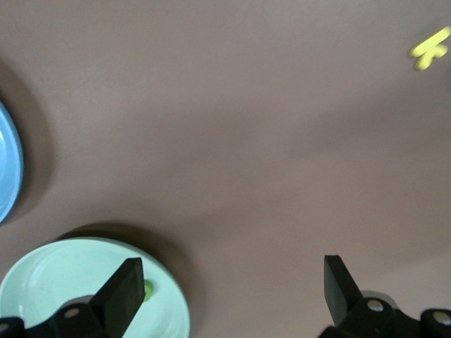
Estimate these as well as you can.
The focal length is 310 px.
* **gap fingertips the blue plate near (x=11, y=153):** 10.1 in
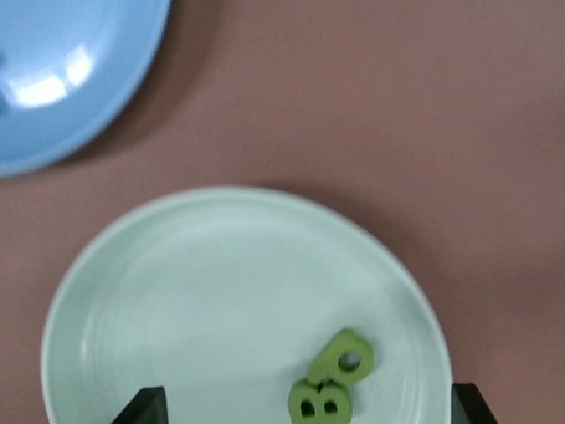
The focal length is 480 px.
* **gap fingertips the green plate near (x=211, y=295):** 3.9 in
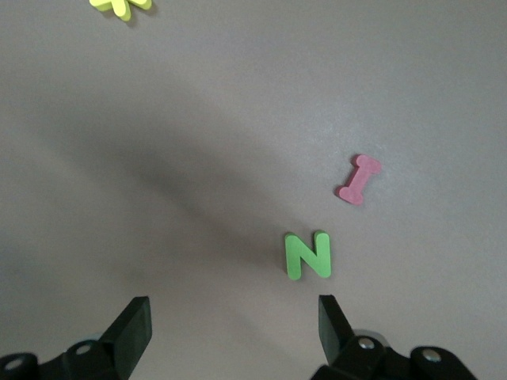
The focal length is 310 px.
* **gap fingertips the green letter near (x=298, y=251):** 2.3 in
